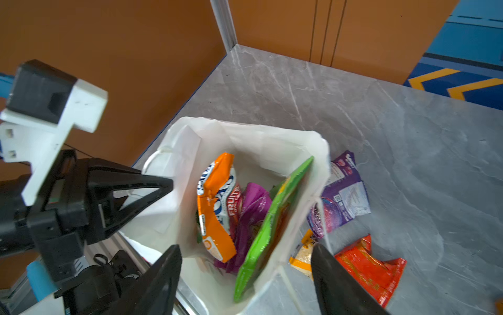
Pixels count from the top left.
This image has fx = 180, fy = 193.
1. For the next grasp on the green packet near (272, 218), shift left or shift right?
To grasp the green packet near (272, 218), the jaws have to slide right.
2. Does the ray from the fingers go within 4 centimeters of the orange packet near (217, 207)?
no
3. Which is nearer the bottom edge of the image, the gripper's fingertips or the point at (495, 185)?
The gripper's fingertips are closer to the bottom edge than the point at (495, 185).
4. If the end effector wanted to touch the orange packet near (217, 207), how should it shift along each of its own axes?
Using the gripper's own axes, the move from the fingertips to the orange packet near (217, 207) is 3.3 centimeters to the left, 7.3 centimeters down and 11.1 centimeters forward.
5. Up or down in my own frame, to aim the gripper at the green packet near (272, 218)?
For pointing at the green packet near (272, 218), the required vertical shift in gripper coordinates is down.
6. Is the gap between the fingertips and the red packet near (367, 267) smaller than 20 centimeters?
no
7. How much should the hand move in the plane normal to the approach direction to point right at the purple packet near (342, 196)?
To center the purple packet near (342, 196) on the tool axis, the gripper moves 20.3 centimeters to the right and 15.0 centimeters down.
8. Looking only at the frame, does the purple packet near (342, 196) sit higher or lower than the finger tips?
In the frame, the purple packet near (342, 196) appears higher than the finger tips.
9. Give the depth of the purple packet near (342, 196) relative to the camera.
The purple packet near (342, 196) appears at a camera distance of 36.2 centimeters.
